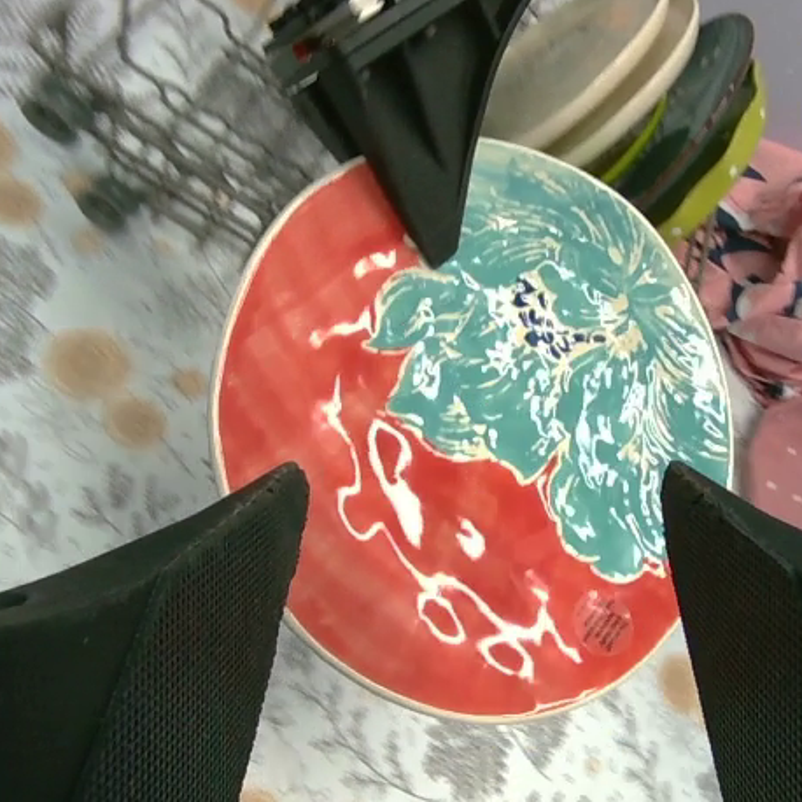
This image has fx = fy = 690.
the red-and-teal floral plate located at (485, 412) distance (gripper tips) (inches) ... 4.6
